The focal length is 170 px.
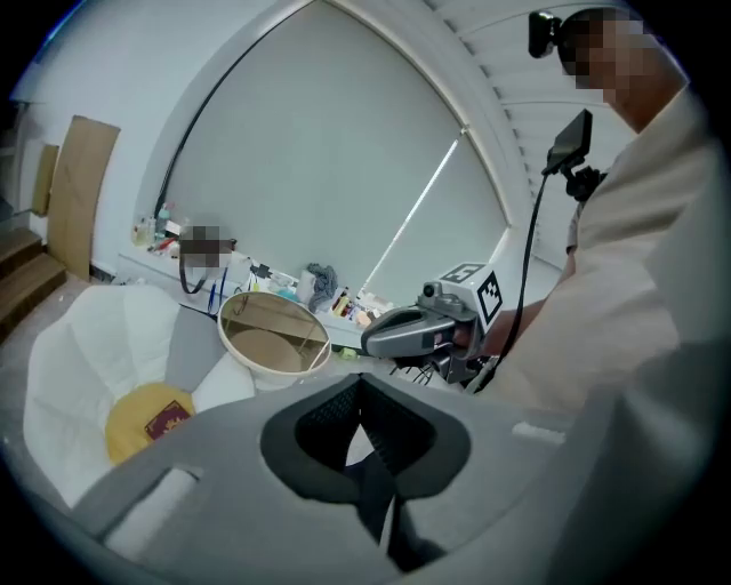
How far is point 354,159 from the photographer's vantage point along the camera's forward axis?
1.091m

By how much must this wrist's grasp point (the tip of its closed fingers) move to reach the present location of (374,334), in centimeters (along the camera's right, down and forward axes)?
(0.1, -0.8, 6.3)

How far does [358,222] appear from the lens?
1.329 m

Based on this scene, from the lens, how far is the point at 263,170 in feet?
2.957

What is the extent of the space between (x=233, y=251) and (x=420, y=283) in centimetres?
180.3

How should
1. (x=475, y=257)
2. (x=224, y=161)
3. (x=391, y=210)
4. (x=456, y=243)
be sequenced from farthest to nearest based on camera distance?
(x=475, y=257)
(x=456, y=243)
(x=391, y=210)
(x=224, y=161)

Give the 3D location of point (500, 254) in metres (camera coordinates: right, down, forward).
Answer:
(2.214, -0.580, 2.368)

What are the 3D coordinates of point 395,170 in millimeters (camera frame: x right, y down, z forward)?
(250, -976, 1241)

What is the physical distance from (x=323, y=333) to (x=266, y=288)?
0.543 meters

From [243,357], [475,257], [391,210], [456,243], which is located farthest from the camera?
[475,257]

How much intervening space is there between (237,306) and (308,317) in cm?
46.0

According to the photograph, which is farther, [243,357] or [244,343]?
[244,343]

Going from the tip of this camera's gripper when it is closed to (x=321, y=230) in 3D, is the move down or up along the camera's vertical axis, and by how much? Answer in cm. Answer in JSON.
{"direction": "up", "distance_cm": 50.5}

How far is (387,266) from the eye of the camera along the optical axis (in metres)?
1.640

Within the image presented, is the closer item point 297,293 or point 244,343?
point 244,343

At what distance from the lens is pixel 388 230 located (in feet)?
4.812

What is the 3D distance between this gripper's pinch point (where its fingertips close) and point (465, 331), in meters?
0.129

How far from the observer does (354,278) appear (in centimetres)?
155.3

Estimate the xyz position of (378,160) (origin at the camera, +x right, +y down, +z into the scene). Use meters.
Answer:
(0.104, -1.003, 1.154)

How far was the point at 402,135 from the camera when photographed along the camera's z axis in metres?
1.110

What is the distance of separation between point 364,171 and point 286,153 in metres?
0.580

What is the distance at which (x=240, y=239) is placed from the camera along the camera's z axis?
3.390 feet

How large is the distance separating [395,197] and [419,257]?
26.78 inches

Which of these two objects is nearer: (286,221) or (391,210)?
(286,221)

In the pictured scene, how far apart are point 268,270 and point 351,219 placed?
0.749 meters

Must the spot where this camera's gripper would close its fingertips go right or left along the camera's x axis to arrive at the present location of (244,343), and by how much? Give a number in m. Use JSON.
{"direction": "left", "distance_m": 0.731}

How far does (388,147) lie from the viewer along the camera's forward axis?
3.706 feet
